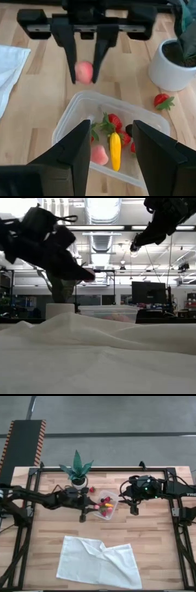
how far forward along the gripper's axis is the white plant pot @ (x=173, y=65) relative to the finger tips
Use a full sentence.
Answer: Looking down the gripper's axis, the fingertips are behind the white plant pot @ (x=173, y=65) by 25.9 cm.
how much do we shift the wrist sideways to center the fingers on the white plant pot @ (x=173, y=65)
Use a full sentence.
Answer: The off-center distance of the white plant pot @ (x=173, y=65) from the gripper centerline is 13.8 cm right.
